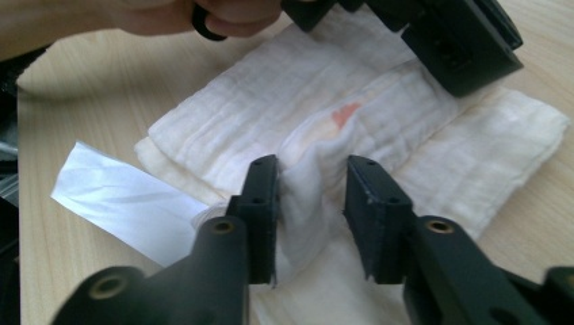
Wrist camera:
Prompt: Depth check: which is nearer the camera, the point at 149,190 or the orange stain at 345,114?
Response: The orange stain at 345,114

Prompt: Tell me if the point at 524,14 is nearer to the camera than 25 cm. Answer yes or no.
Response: Yes

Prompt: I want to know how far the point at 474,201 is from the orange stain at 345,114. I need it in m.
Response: 0.051 m

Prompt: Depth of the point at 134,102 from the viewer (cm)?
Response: 19.9 cm

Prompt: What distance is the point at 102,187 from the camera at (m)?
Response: 0.156 m

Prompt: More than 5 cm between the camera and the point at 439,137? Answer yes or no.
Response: Yes

